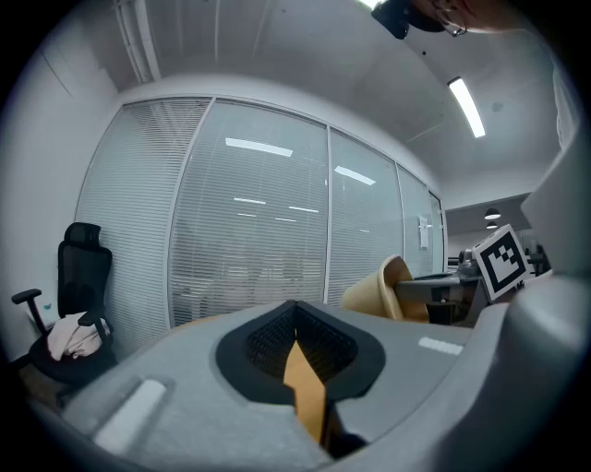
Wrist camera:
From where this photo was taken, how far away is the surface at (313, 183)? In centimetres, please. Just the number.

107.1

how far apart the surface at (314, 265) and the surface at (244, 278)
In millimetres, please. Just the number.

501

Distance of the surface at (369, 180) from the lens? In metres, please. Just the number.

1.311

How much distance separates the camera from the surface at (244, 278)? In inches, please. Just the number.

33.0

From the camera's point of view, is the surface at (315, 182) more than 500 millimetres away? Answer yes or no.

yes

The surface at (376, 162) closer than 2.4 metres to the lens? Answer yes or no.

yes

